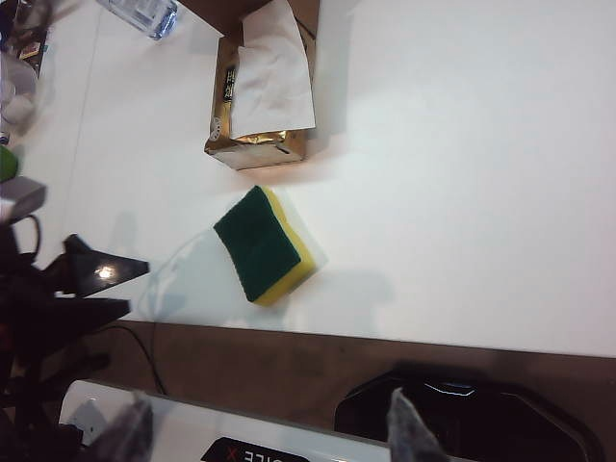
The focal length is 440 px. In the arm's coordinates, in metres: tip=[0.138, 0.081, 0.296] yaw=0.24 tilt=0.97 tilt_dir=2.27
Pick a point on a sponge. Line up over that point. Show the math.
Sponge: at (262, 245)
Where the gripper would land: (572, 366)
Error right in the picture ~ -0.208 m
Error up in the picture ~ 0.112 m
Picture right, in the arm's axes = (cos(yaw), sin(yaw)) = (cos(0.24), sin(0.24)) = (0.971, 0.238)
Picture up, in the arm's axes = (-sin(yaw), cos(yaw)) = (-0.238, 0.971)
Move = error right * picture right + error up * picture up = -0.208 * (0.971, 0.238) + 0.112 * (-0.238, 0.971) = (-0.229, 0.059) m
New position = tip + move = (0.138, 0.081) + (-0.229, 0.059) = (-0.091, 0.140) m
Length of the move = sqrt((-0.229)**2 + 0.059**2) = 0.236 m
Lined up before the move (within 0.02 m)? 0.236 >= 0.02, so no
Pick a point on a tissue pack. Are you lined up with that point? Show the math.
Tissue pack: at (261, 107)
Where the gripper would land: (572, 366)
Error right in the picture ~ -0.191 m
Error up in the picture ~ 0.242 m
Picture right, in the arm's axes = (cos(yaw), sin(yaw)) = (cos(0.24), sin(0.24)) = (0.971, 0.238)
Picture up, in the arm's axes = (-sin(yaw), cos(yaw)) = (-0.238, 0.971)
Move = error right * picture right + error up * picture up = -0.191 * (0.971, 0.238) + 0.242 * (-0.238, 0.971) = (-0.243, 0.190) m
New position = tip + move = (0.138, 0.081) + (-0.243, 0.190) = (-0.105, 0.271) m
Length of the move = sqrt((-0.243)**2 + 0.190**2) = 0.308 m
Lined up (within 0.02 m)? 0.308 >= 0.02, so no
